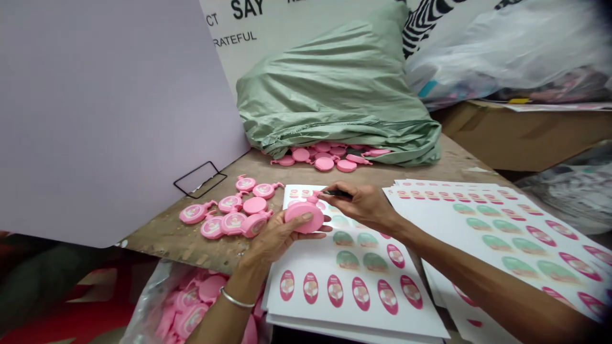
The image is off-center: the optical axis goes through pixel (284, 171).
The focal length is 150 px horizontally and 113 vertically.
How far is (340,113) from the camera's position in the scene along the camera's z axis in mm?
560

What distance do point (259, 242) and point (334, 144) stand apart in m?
0.563

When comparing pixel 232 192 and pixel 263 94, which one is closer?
pixel 232 192

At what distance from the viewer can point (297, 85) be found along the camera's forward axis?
0.602m

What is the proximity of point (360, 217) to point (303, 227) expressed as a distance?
0.094m

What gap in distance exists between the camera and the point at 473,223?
0.337m

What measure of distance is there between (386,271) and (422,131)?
0.619 meters

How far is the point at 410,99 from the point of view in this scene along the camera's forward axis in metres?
0.576

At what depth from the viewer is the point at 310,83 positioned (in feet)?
1.933

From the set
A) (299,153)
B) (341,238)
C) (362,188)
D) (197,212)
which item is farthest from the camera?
(299,153)

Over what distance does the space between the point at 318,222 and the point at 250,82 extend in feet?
2.382

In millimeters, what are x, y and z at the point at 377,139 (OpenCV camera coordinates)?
(346, -157, 555)

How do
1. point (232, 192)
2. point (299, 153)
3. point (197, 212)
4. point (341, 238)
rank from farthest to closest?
point (299, 153), point (232, 192), point (197, 212), point (341, 238)

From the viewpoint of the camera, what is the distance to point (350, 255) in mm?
287

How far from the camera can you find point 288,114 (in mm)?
569

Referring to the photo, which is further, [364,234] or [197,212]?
[197,212]

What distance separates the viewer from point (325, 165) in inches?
21.02

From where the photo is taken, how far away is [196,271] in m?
0.463

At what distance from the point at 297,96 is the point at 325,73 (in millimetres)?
146

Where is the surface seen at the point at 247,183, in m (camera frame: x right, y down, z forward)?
(-0.123, 0.055, 0.489)

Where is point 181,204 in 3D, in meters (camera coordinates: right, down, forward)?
(-0.329, 0.141, 0.477)

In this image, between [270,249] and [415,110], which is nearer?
[270,249]

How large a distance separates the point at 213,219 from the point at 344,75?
791 mm
